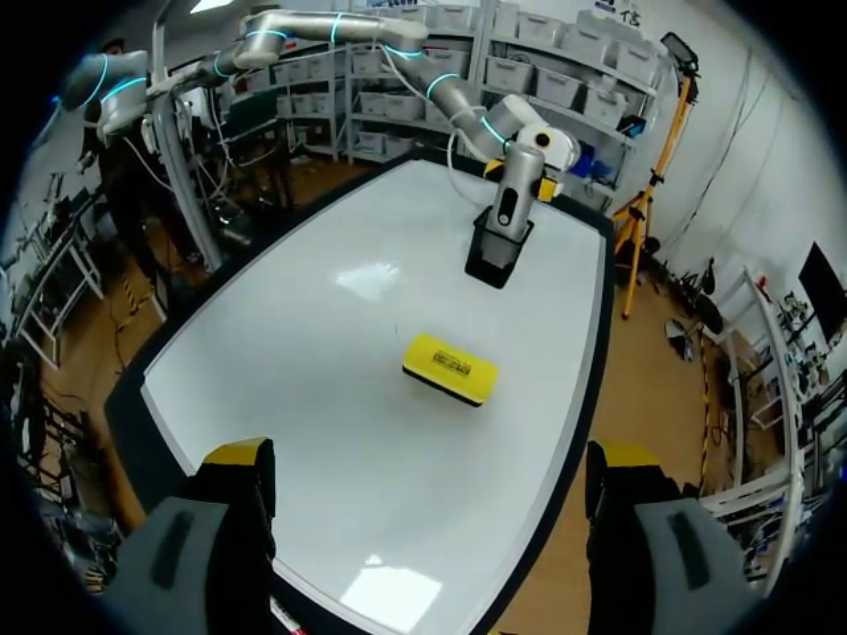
Width of the yellow eraser at column 433, row 363 please.
A) 0.10 m B) 0.05 m
B)
Sanity check: how long is the yellow eraser at column 433, row 363 really?
A) 0.21 m B) 0.11 m C) 0.06 m
B)
